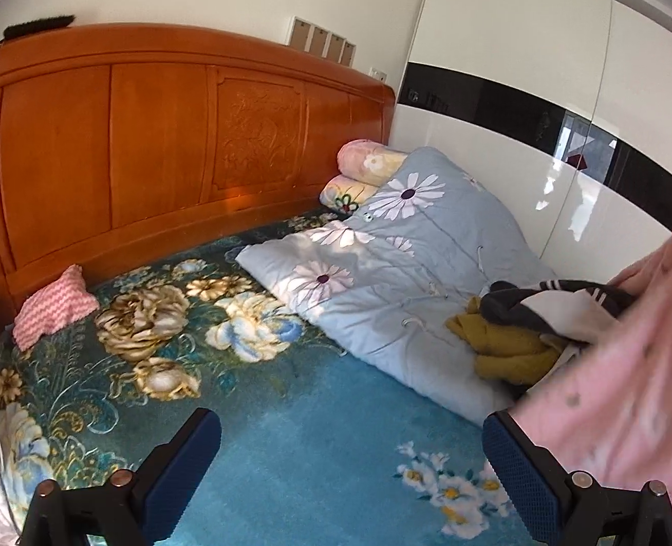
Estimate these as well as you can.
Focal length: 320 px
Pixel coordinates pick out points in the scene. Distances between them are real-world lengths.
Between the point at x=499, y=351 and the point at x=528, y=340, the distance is 62 millimetres.
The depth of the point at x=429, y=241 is 891 millimetres.
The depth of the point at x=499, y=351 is 526 millimetres.
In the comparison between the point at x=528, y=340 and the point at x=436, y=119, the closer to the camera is the point at x=528, y=340.
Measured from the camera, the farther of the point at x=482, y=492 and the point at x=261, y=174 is the point at x=261, y=174.
